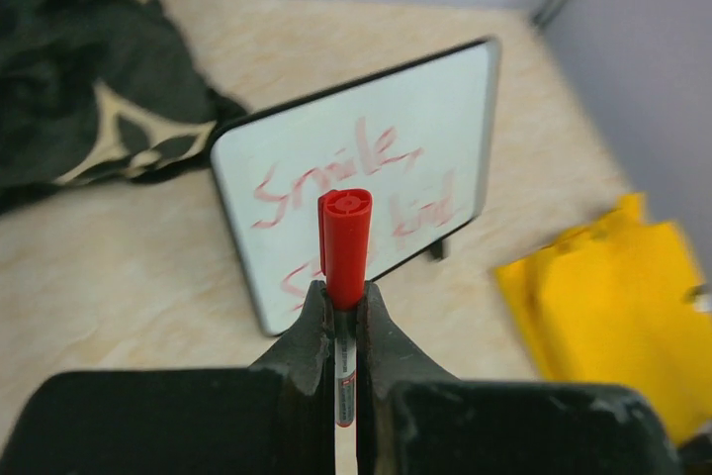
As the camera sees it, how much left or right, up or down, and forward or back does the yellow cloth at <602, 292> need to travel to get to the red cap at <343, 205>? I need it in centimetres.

30 centimeters to the left, 7 centimeters up, 40 centimeters back.

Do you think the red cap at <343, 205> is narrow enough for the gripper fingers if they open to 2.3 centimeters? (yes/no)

Yes.

